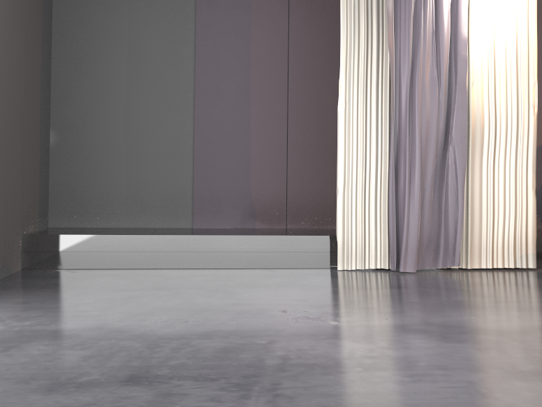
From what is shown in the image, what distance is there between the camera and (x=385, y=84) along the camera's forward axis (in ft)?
18.3

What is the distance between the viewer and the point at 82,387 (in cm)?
216

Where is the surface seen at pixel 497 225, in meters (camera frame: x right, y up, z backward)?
(2.09, -0.20, -5.75)

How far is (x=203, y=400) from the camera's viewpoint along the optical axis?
2.04 metres

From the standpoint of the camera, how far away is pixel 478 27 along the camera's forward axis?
5678 millimetres

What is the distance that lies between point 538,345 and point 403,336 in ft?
1.98

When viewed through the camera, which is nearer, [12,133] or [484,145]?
[12,133]

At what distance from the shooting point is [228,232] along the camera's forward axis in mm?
5918

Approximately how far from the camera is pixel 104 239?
213 inches

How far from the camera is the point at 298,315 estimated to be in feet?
11.4

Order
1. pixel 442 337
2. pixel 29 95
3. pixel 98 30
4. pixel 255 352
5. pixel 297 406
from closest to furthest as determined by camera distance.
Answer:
pixel 297 406 < pixel 255 352 < pixel 442 337 < pixel 29 95 < pixel 98 30

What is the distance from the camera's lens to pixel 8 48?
4.77 metres

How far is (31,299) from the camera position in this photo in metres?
3.85

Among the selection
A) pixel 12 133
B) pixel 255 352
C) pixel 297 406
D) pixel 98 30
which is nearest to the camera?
pixel 297 406

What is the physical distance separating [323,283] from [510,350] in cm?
206

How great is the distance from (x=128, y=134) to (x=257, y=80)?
4.83 ft

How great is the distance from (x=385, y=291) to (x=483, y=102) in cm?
236

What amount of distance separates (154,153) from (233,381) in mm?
4497

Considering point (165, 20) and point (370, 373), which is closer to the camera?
point (370, 373)

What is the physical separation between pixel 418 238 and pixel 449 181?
23.5 inches

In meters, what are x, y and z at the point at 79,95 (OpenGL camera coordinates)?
(-1.98, 1.12, -6.34)

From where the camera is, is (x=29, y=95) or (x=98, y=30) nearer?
(x=29, y=95)

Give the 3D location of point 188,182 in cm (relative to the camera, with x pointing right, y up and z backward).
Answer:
(-87, 22, -651)
